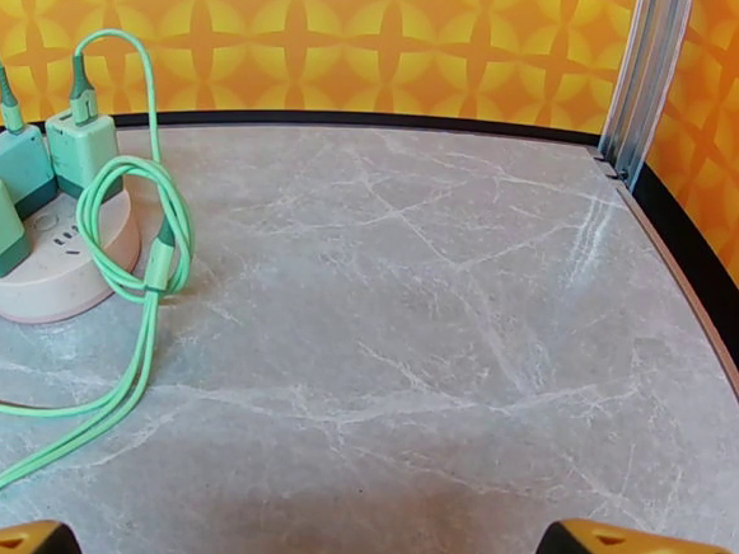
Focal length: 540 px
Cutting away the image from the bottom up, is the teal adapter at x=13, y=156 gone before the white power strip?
No.
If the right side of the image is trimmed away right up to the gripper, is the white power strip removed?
No.
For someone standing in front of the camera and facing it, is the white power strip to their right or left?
Right.
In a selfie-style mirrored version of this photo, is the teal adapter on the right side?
Yes.
